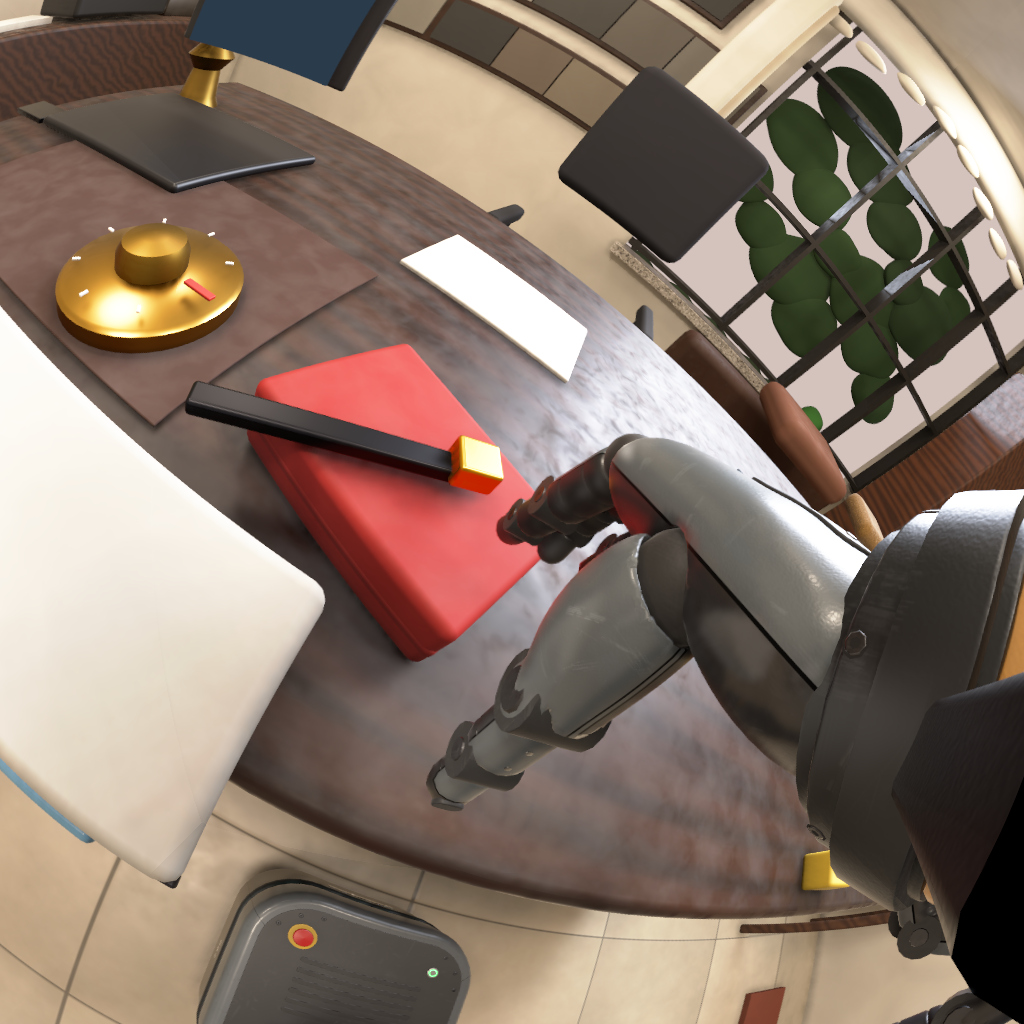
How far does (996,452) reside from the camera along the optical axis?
145.8 cm

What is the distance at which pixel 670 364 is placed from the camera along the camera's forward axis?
2.981 feet

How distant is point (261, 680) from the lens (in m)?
0.121

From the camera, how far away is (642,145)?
1033mm

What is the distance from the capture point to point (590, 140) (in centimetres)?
106.3

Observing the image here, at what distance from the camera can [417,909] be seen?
2.417 feet

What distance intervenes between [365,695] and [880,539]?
7.356 feet

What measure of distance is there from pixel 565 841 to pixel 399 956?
602 mm

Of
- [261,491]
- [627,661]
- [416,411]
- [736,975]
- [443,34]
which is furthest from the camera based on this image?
[443,34]

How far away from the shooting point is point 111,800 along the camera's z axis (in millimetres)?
74

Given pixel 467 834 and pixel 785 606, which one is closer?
pixel 785 606

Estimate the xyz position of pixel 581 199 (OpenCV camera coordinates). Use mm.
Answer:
(393, -1768, 2165)

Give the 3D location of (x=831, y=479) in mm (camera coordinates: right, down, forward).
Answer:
(1376, -140, 1646)

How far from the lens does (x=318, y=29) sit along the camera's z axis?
363mm

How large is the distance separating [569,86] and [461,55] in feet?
2.148

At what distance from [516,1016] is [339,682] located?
4.023 feet

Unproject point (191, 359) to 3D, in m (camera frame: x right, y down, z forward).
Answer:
(-0.246, -0.117, 0.279)

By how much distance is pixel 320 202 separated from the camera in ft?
1.647

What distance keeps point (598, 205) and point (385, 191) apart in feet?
2.891

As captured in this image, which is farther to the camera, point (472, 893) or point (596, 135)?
point (596, 135)

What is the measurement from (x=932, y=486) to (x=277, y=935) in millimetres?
3162

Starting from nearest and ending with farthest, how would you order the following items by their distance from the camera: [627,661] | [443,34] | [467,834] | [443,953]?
[627,661] → [467,834] → [443,953] → [443,34]

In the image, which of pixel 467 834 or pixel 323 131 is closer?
pixel 467 834
